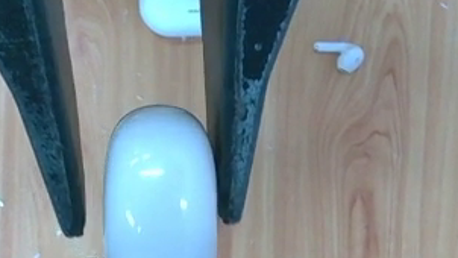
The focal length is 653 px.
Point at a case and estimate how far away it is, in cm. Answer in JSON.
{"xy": [158, 222], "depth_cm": 12.3}
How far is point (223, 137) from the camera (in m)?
0.135
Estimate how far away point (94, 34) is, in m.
0.414
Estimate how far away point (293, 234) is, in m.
0.434
